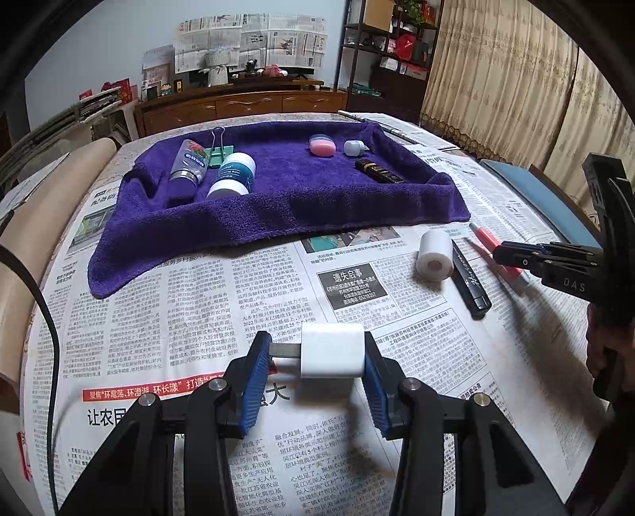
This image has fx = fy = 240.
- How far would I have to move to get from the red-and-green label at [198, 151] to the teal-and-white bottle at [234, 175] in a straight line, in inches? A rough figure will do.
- around 4 inches
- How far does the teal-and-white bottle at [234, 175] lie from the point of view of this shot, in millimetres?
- around 181 millimetres
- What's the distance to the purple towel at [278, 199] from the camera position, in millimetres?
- around 168 millimetres
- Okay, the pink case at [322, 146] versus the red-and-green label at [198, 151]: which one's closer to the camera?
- the red-and-green label
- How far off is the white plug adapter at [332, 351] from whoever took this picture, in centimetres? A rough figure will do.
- around 10 centimetres
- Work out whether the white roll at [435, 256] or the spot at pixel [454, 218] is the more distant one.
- the spot at pixel [454, 218]
